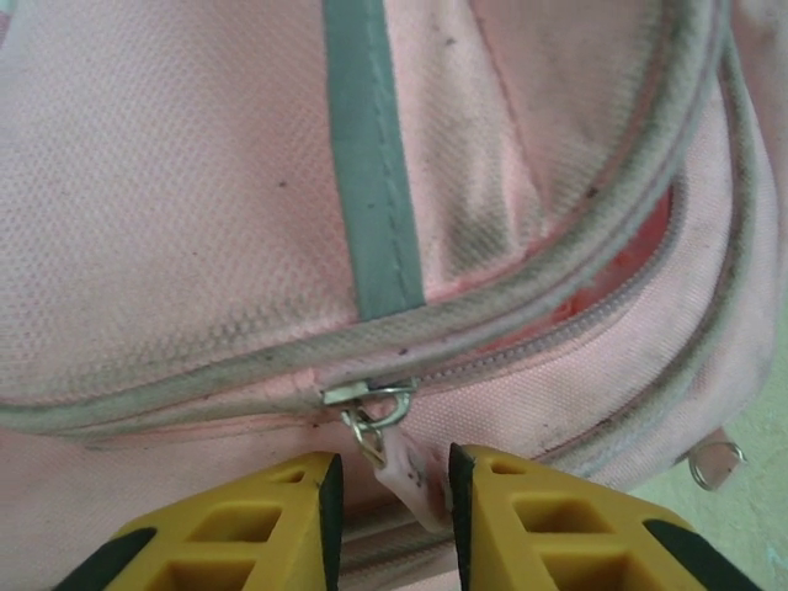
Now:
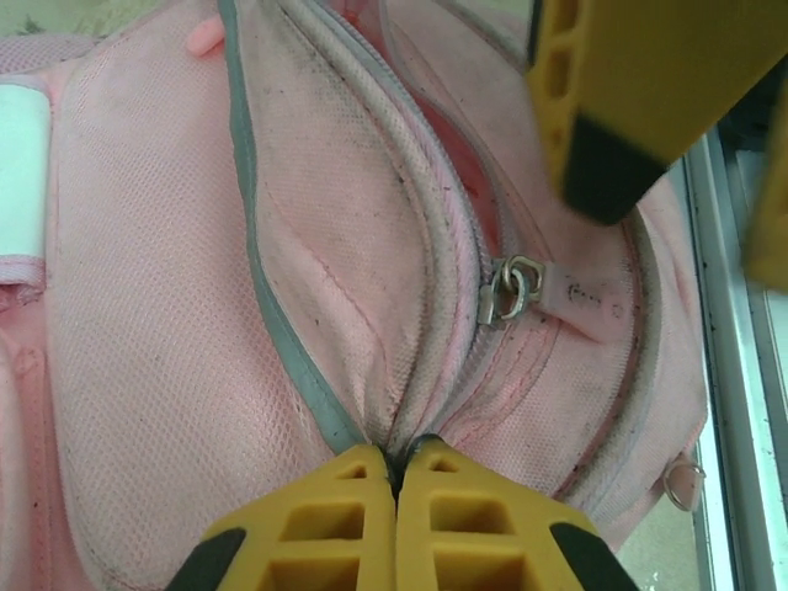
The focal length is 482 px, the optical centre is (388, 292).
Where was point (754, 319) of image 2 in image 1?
out of view
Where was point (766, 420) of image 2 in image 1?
out of view
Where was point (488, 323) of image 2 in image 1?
moved
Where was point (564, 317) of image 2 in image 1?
moved
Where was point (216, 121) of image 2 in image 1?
out of view
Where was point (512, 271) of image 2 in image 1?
moved
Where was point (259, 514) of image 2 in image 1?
on the gripper
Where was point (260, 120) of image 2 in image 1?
out of view
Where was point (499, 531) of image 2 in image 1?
on the gripper
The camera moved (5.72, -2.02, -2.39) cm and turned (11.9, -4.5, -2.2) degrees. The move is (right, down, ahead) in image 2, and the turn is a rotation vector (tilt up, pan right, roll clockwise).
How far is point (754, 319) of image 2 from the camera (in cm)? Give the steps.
Same point in image 1: out of view, so can't triangulate
Estimated depth ≈ 23.8 cm
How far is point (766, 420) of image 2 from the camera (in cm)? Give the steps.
Same point in image 1: out of view, so can't triangulate
Estimated depth ≈ 21.5 cm
